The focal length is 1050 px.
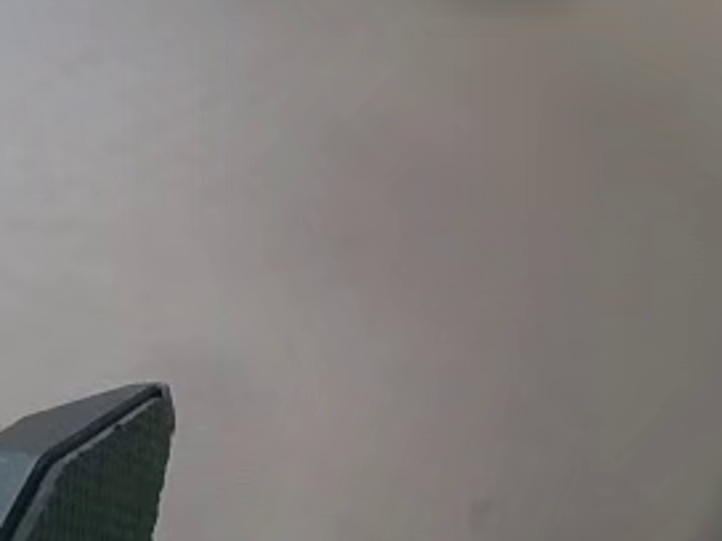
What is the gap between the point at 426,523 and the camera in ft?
0.39

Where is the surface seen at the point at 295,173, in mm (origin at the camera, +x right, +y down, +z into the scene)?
(-9, -14, 153)

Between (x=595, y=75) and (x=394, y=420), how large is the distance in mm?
74

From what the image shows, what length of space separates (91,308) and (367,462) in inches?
1.67

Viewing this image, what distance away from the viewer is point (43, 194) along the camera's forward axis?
0.492ft

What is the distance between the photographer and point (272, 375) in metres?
0.13

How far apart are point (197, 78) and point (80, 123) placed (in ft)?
0.06

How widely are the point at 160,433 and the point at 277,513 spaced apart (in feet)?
0.09

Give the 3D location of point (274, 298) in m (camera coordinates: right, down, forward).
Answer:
(-0.011, 0.004, 0.139)

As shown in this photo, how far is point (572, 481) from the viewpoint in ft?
0.40

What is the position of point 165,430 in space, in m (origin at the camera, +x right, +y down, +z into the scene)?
(-0.018, 0.015, 0.098)

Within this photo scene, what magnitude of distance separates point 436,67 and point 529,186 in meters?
0.03

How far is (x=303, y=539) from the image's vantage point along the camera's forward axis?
11.6 centimetres

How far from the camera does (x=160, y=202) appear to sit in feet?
0.49

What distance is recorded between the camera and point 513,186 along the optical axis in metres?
0.15

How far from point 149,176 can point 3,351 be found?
0.03 meters

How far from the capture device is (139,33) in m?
0.17

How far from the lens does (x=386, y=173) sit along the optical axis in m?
0.15
